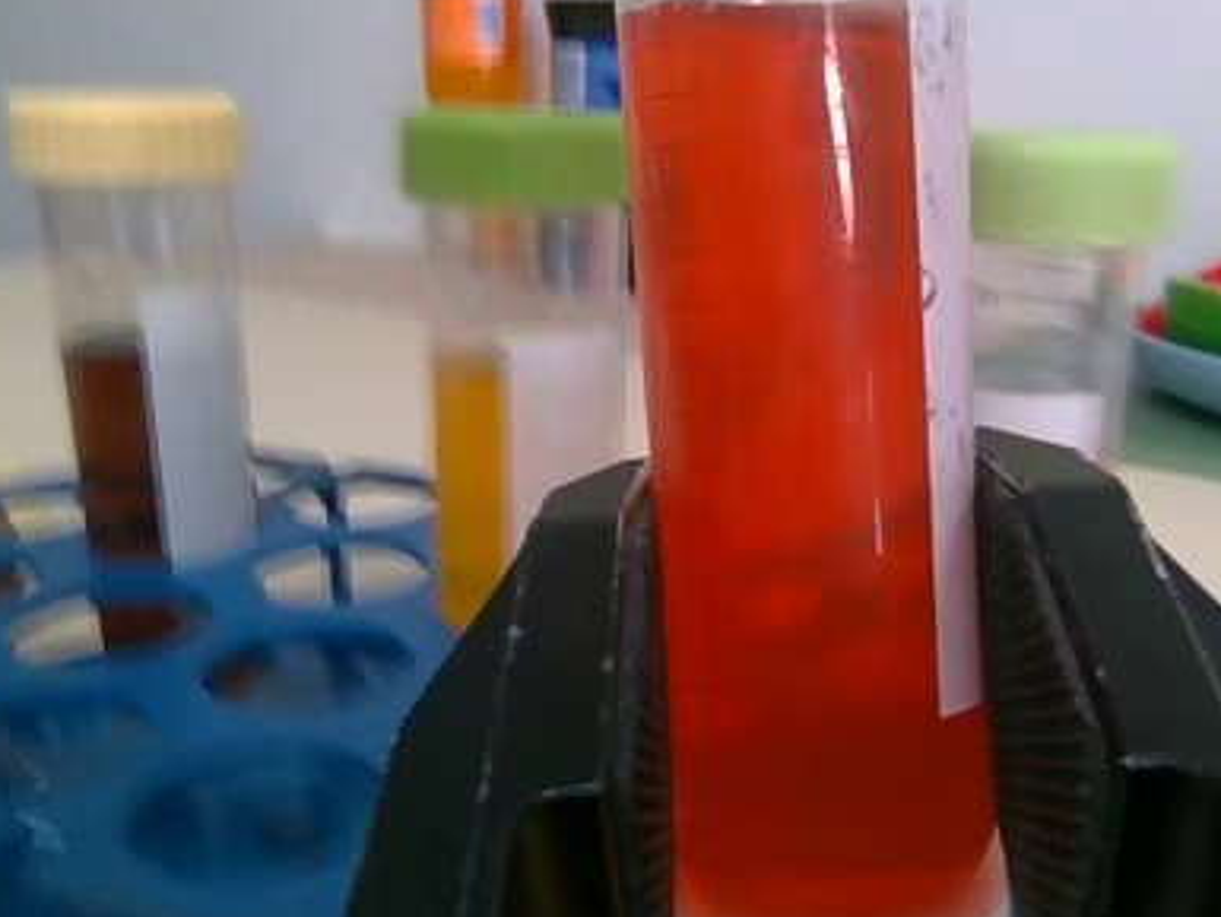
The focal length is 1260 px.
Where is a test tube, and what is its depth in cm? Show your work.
Location: (131, 169)
Edges: (125, 92), (141, 559)
Size in pixels = sqrt((141 - 125)**2 + (559 - 92)**2) = 467 px
Actual size ~ 7.7 cm
Distance from the camera = focal length * actual size / size in pixels = 1260 * 7.7 / 467 = 20.8 cm
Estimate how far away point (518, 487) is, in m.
0.189
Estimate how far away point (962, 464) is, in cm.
9.4
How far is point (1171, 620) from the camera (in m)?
0.073
